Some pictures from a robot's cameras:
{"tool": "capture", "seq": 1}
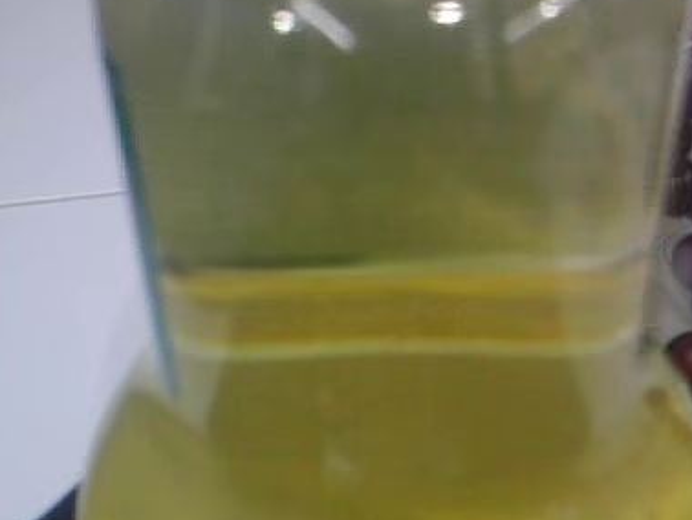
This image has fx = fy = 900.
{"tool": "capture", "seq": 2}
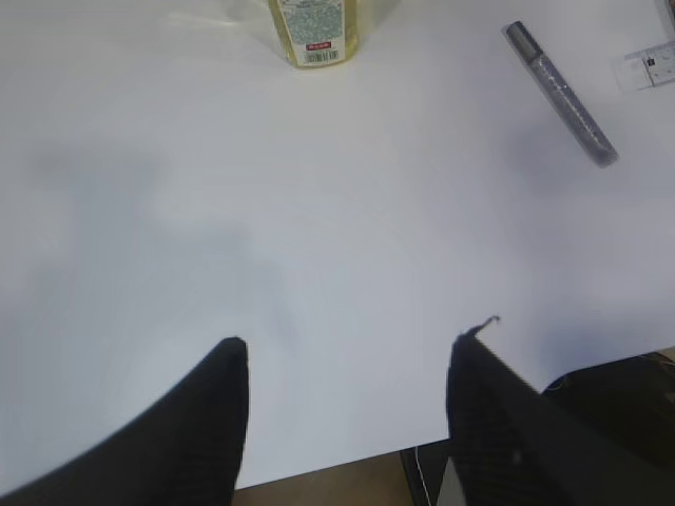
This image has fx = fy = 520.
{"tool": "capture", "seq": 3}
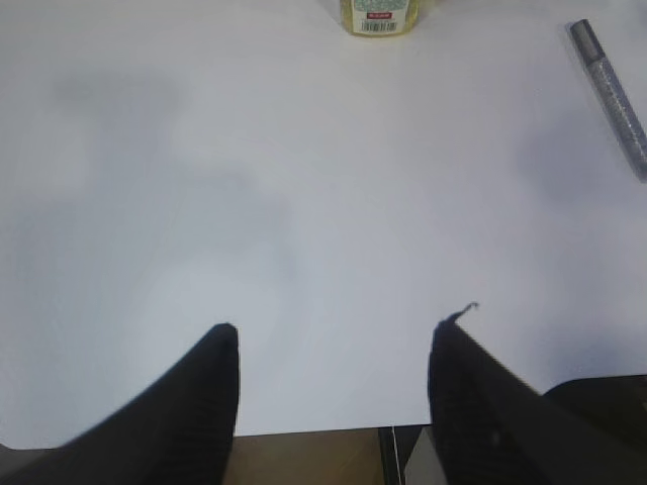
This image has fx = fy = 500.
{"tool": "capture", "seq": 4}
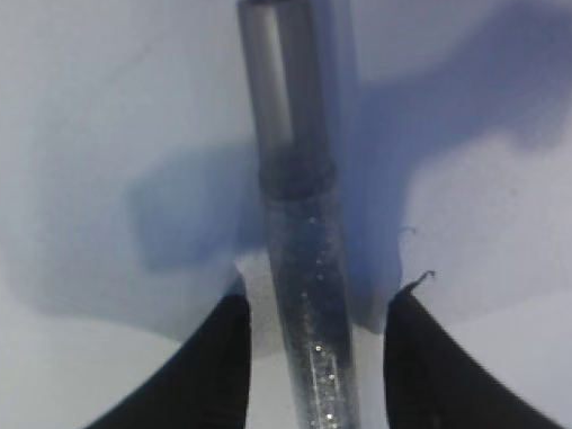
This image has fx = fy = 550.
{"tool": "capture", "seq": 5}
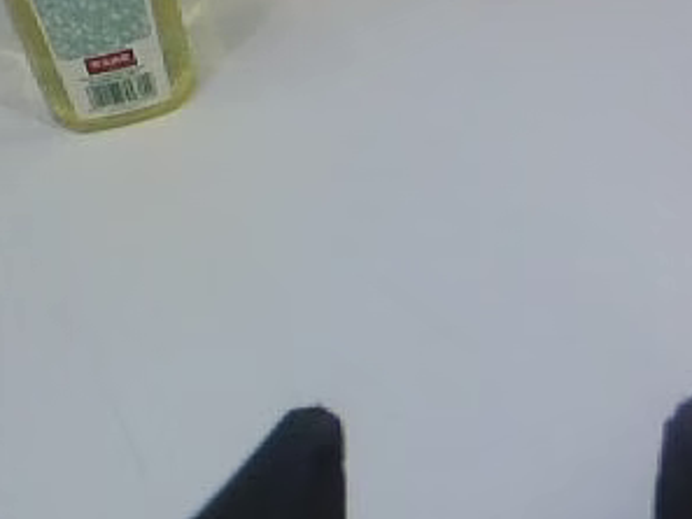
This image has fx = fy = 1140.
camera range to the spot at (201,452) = 39.3cm
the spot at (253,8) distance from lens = 52.2cm
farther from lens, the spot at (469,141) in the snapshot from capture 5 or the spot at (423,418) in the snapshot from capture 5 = the spot at (469,141) in the snapshot from capture 5
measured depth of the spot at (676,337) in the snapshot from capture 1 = 26.4cm
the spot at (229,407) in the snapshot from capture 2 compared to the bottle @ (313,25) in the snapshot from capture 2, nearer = the spot at (229,407) in the snapshot from capture 2
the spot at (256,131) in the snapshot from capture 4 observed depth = 9.6cm
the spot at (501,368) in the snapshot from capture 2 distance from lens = 10.1cm
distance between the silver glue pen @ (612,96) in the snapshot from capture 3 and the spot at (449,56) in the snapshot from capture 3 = 12.2cm
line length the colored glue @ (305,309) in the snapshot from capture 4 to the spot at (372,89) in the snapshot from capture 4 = 4.4cm
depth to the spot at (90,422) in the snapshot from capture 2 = 38.0cm
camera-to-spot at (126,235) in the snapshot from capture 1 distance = 40.4cm
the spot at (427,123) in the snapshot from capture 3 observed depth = 38.5cm
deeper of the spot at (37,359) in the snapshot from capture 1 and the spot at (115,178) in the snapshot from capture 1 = the spot at (115,178) in the snapshot from capture 1
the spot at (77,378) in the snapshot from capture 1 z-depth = 33.3cm
